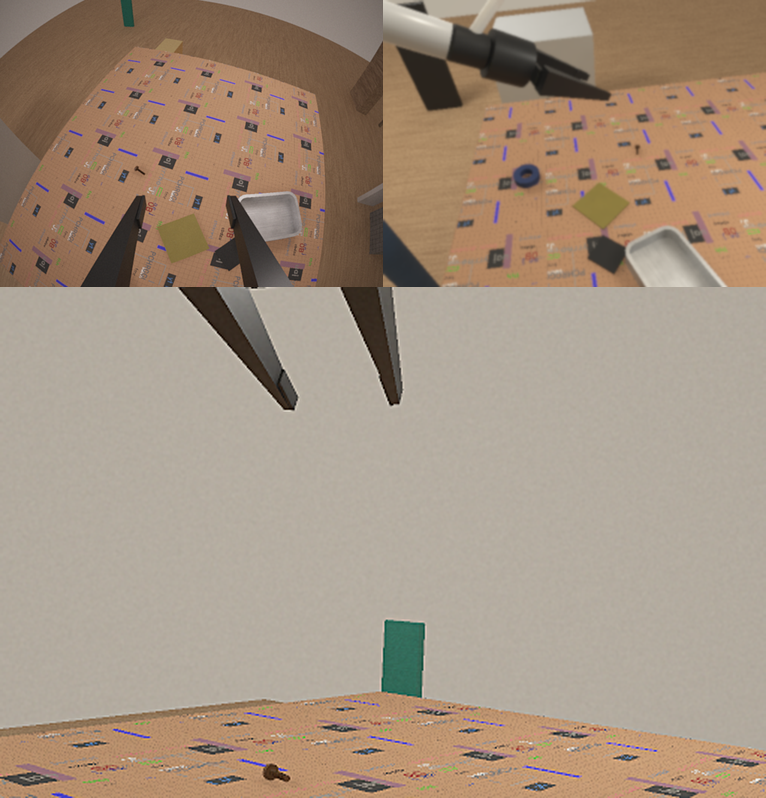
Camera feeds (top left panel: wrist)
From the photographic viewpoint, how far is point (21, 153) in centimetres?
108.3

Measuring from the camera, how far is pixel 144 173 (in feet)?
1.580

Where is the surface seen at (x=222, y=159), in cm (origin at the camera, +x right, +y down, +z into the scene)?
(8.4, 4.4, 52.7)

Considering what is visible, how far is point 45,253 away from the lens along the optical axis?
0.344 m

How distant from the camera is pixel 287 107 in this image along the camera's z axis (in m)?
0.659

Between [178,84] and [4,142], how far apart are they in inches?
49.48

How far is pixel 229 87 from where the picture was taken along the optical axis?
0.691m

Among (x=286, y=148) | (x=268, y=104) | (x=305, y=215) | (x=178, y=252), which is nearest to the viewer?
(x=178, y=252)

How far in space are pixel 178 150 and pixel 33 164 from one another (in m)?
1.434

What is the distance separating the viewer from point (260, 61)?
2260 millimetres

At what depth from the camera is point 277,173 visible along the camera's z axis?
512 millimetres

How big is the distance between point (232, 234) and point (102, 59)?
2.433 meters

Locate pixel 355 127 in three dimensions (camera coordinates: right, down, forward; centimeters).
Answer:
(197.6, -18.6, 178.3)

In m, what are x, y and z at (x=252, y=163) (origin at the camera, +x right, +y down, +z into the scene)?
(0.170, 0.056, 0.525)

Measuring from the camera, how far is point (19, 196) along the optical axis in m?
1.116

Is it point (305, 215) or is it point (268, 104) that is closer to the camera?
point (305, 215)

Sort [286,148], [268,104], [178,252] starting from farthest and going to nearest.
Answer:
[268,104] > [286,148] > [178,252]

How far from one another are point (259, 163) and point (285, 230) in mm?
200

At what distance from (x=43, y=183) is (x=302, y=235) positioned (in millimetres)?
724

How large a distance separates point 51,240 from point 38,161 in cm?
130.2

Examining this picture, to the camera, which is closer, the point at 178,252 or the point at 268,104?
the point at 178,252

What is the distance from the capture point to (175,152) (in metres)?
0.531
